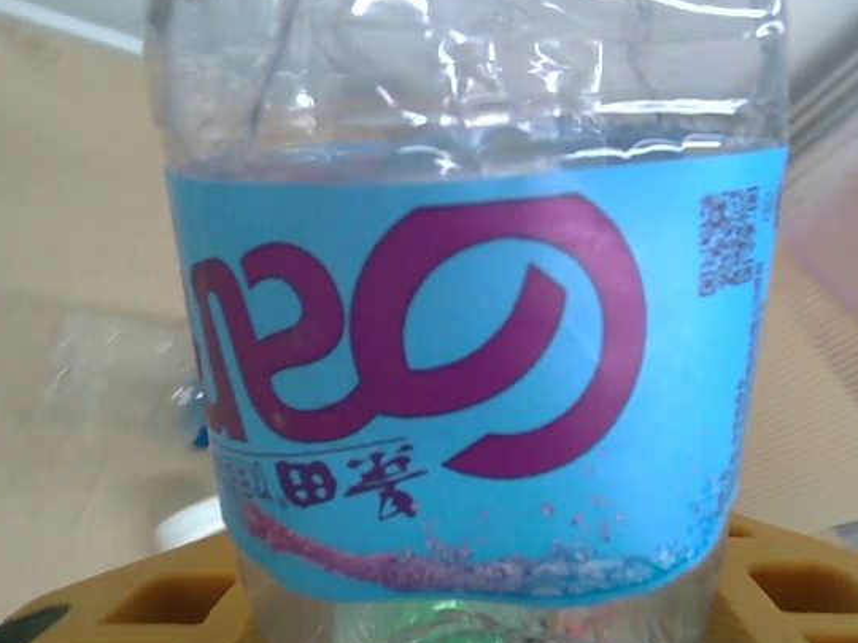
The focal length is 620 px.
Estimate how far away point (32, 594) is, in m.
0.275
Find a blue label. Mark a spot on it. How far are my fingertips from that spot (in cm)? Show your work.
Where the fingertips would meet: pixel (488, 529), depth: about 9.4 cm
Blue label: pixel (477, 386), depth: about 4.9 cm
Ahead = object depth - fingertip depth = 4.9 - 9.4 = -4.5 cm
Right of the fingertips: about -0.1 cm
Down from the fingertips: about -2.8 cm
Straight-line distance = sqrt(ahead^2 + right^2 + down^2) = sqrt((-4.5)^2 + (-0.1)^2 + (-2.8)^2) = 5.3 cm
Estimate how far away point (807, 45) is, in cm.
81.9
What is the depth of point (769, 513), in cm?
48.4
